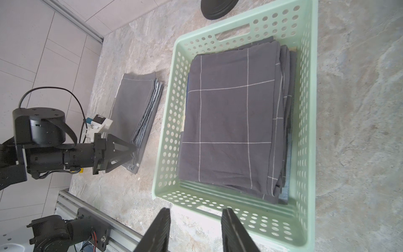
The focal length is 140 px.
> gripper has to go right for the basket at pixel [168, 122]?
no
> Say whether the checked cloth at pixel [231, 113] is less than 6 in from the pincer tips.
no
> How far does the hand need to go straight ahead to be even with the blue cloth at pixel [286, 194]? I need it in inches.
4.3 in
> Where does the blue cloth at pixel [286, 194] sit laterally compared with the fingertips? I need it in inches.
right: 5.9 in
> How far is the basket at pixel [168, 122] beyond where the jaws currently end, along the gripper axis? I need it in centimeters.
21.2 cm
